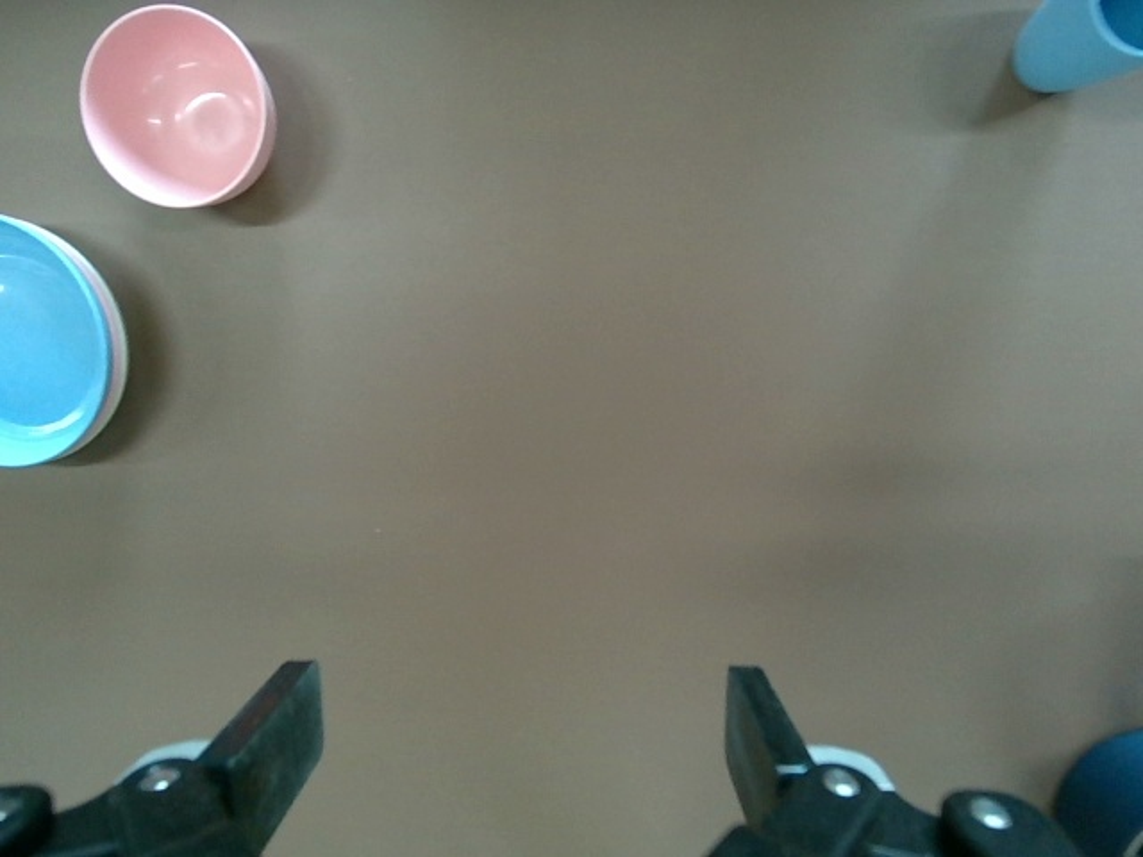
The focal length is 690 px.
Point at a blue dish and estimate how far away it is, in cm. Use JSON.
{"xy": [40, 338], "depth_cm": 56.2}
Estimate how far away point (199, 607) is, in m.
0.610
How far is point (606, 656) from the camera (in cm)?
59.2
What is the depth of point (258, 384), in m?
0.572
